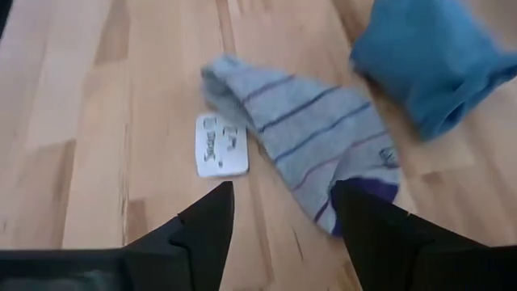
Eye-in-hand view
> If I put my fingers on the left side of the white tag @ x=221, y=145, from the camera's view, are they between the white tag @ x=221, y=145 and the blue sock @ x=437, y=60?
no
> With y measured upward from the image's bottom edge, is the y of the white tag @ x=221, y=145 greater than the y of the blue sock @ x=437, y=60?
no
